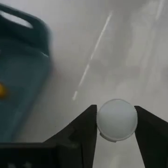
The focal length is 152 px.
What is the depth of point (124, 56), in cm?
28.0
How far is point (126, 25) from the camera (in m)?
0.30
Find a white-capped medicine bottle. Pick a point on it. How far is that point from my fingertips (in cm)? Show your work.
Where the fingertips would meet: at (116, 111), depth ≈ 11.0 cm
White-capped medicine bottle: at (116, 119), depth ≈ 9.2 cm
Forward = object depth - fingertip depth = 9.2 - 11.0 = -1.8 cm
Right of the fingertips ≈ -0.1 cm
Down from the fingertips ≈ 0.2 cm
Distance = sqrt(forward^2 + right^2 + down^2) = sqrt((-1.8)^2 + (-0.1)^2 + 0.2^2) = 1.8 cm
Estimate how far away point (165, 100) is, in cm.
26.2
